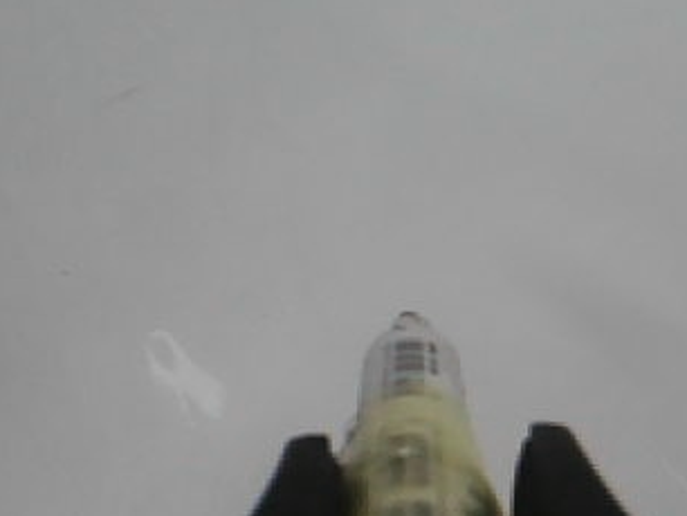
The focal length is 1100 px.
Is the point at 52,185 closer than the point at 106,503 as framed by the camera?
No

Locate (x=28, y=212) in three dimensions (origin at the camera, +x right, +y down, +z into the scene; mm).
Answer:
(-97, -15, 352)

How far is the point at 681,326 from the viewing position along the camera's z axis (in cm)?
26.2

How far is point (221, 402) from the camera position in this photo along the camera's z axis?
310 millimetres

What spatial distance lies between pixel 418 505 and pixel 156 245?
243 mm

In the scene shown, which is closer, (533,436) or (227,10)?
(533,436)

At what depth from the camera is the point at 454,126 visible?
29.9cm

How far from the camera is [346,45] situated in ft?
1.04

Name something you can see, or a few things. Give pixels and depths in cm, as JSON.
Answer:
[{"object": "white marker", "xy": [411, 510], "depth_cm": 9.6}]

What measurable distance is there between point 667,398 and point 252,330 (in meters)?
0.12

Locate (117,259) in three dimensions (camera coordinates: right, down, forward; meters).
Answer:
(-0.067, 0.000, 0.334)

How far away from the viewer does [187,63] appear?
34.1 centimetres

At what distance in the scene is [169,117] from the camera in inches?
13.35

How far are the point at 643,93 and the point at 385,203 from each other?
0.08m

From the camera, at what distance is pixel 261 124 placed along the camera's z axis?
1.066 ft

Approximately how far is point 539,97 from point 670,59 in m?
0.04

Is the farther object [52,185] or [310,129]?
[52,185]

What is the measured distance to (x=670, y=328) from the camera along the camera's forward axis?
0.863 ft
